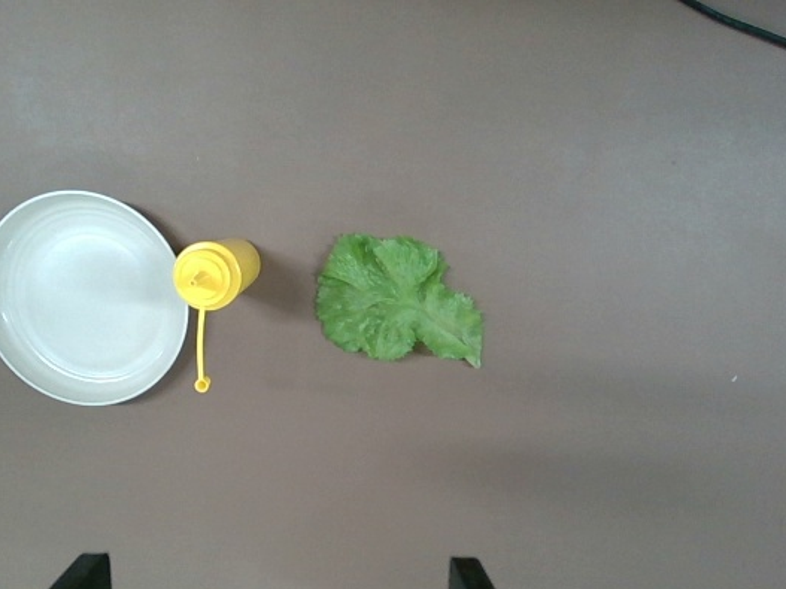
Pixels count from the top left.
**Question:** Suppose an object were set at the exact midpoint of the green lettuce leaf near (384, 298) and the yellow squeeze bottle near (215, 272). Would it show up left of the green lettuce leaf near (384, 298) in the image?
A) yes
B) no
**Answer:** A)

**Question:** To stack the yellow squeeze bottle near (215, 272) on top of the green lettuce leaf near (384, 298), which way across the picture must the yellow squeeze bottle near (215, 272) be moved, left or right?
A) right
B) left
**Answer:** A)

